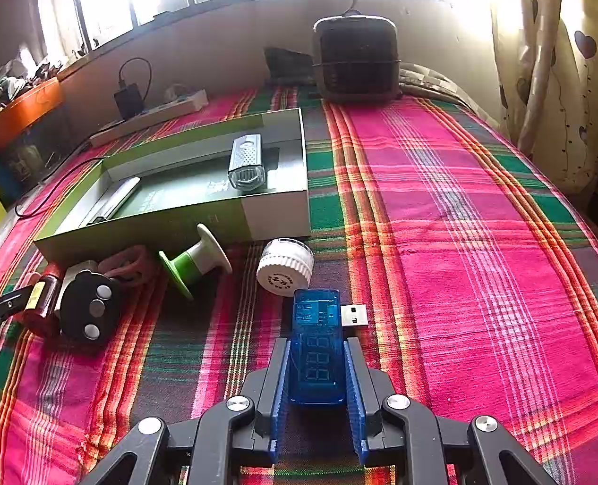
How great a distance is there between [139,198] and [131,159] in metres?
0.07

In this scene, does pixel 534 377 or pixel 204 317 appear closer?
pixel 534 377

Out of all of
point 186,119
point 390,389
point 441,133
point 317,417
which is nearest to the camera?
point 390,389

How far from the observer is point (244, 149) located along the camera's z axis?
23.3 centimetres

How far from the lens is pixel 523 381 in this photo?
96 millimetres

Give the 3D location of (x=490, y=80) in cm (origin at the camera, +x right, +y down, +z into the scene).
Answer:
(40.5, -37.1, 46.2)

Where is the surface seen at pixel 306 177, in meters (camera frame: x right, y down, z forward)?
(0.004, -0.039, 0.171)

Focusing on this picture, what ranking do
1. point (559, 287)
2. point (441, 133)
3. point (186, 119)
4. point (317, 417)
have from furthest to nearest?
1. point (186, 119)
2. point (441, 133)
3. point (559, 287)
4. point (317, 417)

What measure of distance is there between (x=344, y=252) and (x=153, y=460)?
0.14 metres

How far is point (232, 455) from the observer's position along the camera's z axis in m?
0.06

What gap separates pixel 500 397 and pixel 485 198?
15.7 centimetres

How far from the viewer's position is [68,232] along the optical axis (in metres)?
0.17

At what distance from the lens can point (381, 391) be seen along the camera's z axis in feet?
0.26

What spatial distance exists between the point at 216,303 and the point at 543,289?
7.76 inches

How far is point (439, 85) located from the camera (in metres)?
0.40

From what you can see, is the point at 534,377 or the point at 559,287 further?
the point at 559,287

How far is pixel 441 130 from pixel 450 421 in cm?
32.0

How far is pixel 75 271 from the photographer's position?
6.55 inches

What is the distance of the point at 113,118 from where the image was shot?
0.55 meters

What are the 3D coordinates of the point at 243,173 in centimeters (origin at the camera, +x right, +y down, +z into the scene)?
(-4.2, -5.3, 21.6)

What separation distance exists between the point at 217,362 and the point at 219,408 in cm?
6.2

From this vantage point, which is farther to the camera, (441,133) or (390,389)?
(441,133)

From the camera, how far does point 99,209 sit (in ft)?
0.78
